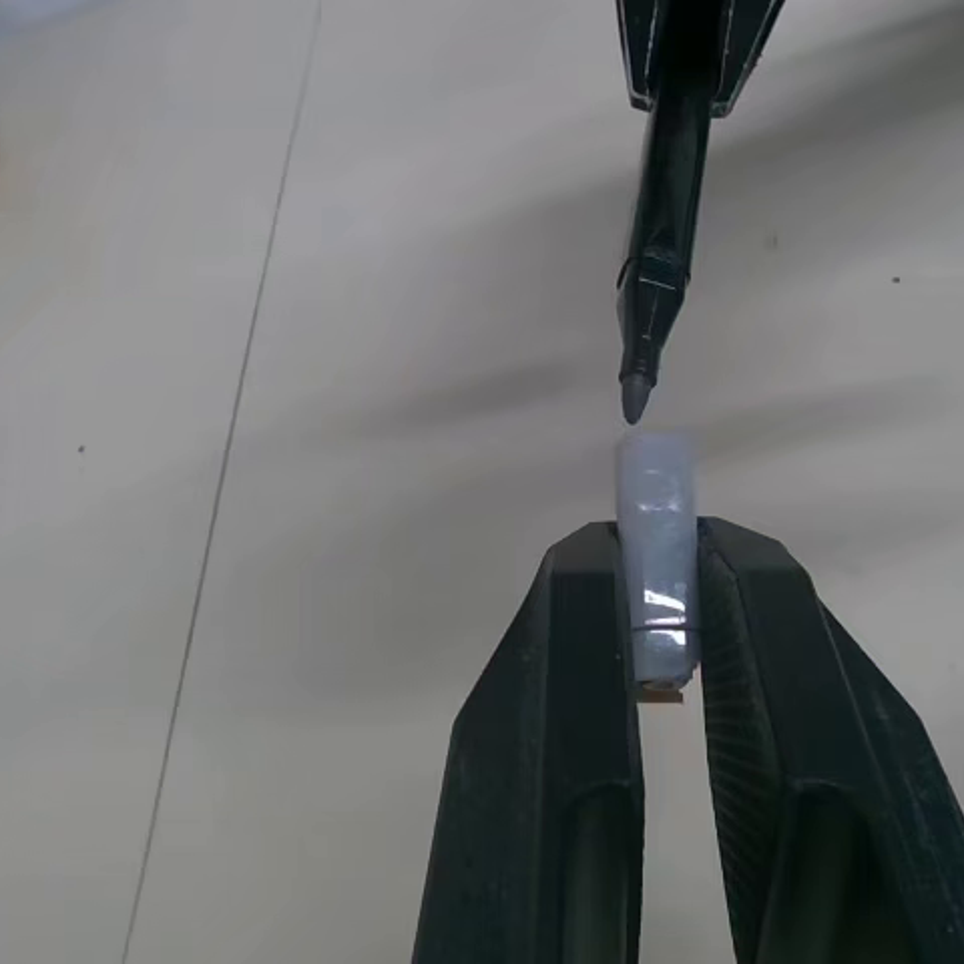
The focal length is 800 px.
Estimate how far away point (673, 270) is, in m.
0.119
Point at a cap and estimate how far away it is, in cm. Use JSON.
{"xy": [655, 547], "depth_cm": 9.2}
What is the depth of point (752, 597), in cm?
7.6
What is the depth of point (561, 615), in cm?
7.5
